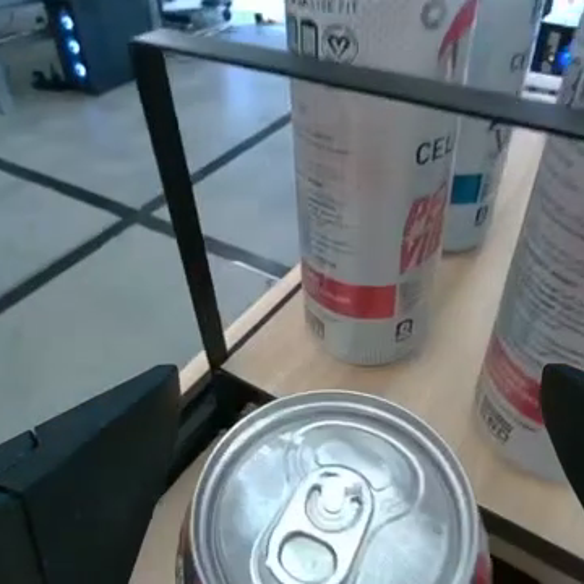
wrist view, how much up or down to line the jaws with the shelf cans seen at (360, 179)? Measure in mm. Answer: Up 33mm
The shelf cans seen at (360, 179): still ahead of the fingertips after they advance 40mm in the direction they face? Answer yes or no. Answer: Yes
